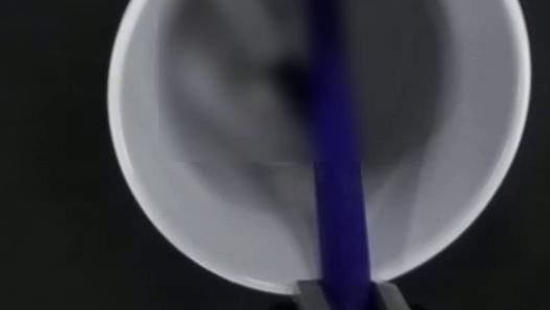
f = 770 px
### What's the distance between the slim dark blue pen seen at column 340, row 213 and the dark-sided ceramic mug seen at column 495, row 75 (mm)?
44 millimetres

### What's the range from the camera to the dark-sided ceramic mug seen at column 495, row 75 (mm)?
169 millimetres

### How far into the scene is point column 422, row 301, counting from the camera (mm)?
290 millimetres

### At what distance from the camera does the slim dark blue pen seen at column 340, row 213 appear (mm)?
175 millimetres

